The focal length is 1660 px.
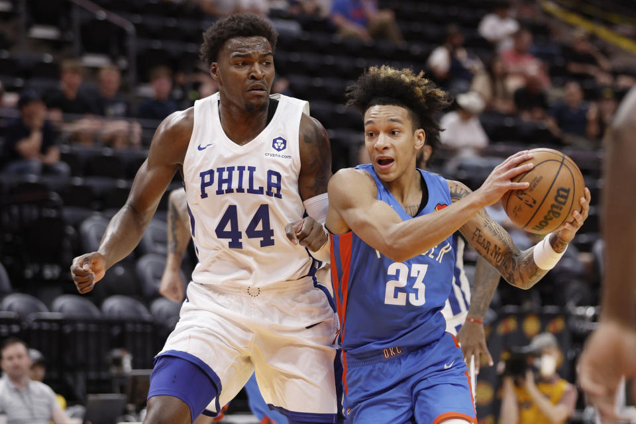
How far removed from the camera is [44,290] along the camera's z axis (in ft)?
54.0

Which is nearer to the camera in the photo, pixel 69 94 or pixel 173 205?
pixel 173 205

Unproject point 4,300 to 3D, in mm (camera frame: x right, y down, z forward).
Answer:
(-2760, 780, 14664)

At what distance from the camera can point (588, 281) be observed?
19172mm

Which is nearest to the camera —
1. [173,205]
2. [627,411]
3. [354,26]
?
[173,205]

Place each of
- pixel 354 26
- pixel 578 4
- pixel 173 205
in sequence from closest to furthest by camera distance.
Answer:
1. pixel 173 205
2. pixel 354 26
3. pixel 578 4

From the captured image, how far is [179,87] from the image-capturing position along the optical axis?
22.0 m

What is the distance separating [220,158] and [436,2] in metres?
27.3

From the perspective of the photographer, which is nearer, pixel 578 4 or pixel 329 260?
pixel 329 260

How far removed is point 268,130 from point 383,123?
2.30 ft

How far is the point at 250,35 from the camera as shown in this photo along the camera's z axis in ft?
26.0

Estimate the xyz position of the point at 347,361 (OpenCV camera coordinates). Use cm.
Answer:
(13, 66, 731)

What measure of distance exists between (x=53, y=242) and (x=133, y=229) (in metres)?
8.30

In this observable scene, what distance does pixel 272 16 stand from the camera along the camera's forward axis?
2695 centimetres

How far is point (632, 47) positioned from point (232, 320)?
29598 millimetres

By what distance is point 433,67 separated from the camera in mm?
25906

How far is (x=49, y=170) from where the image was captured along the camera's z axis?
698 inches

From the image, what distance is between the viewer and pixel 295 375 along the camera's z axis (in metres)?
7.57

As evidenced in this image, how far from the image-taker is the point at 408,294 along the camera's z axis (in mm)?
7164

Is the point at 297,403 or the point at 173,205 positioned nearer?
the point at 297,403

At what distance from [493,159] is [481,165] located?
93 cm

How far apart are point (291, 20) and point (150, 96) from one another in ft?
16.5

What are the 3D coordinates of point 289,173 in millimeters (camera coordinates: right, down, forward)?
(-130, -176, 7684)
